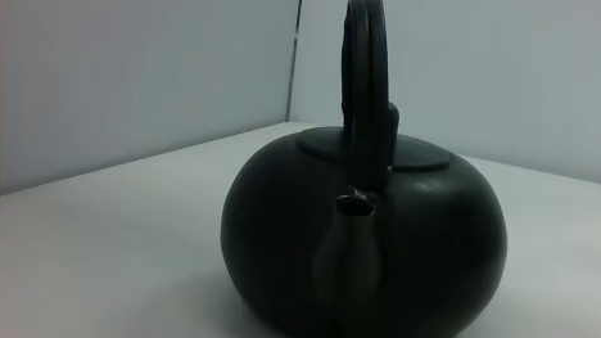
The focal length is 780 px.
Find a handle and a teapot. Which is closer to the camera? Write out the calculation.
Handle: pixel (369, 118), depth: about 32.6 cm
Teapot: pixel (364, 237), depth: about 27.2 cm
Depths: 27.2 < 32.6
Answer: teapot
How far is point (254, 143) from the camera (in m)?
0.73
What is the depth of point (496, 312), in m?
0.42
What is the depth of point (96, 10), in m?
0.56
